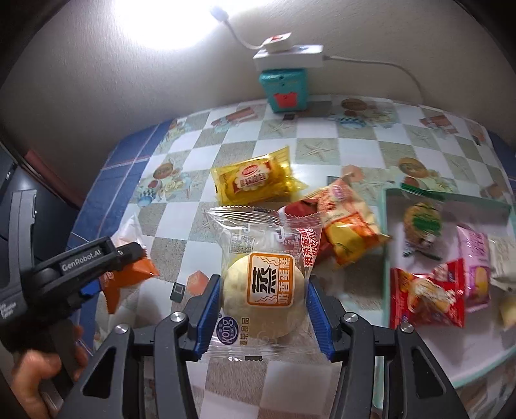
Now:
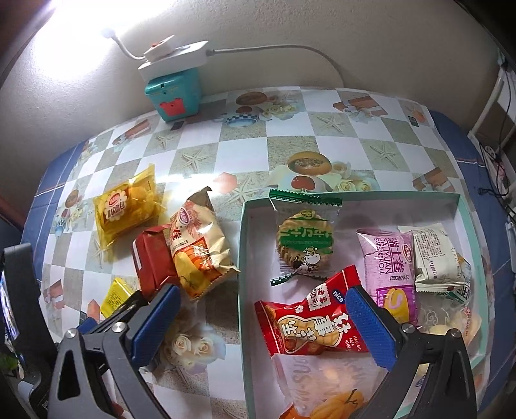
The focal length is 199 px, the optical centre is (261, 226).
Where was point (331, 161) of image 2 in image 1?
[427, 168]
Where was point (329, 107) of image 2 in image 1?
[417, 122]
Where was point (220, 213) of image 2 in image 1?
hidden
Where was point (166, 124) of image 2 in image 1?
[275, 114]
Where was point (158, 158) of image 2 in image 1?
[278, 143]
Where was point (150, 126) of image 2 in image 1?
[256, 114]
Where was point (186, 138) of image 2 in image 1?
[303, 130]
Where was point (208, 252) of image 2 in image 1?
[366, 223]
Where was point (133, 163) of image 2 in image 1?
[248, 144]
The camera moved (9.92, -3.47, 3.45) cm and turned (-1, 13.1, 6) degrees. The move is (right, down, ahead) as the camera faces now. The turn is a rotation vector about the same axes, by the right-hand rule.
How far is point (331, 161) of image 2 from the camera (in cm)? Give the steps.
Same point in image 1: (427, 168)
Lens distortion: too large to triangulate
Depth by eye ≈ 22.8 cm
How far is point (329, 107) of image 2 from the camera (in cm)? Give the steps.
Same point in image 1: (417, 122)
Lens distortion: too large to triangulate
Depth by eye ≈ 27.1 cm
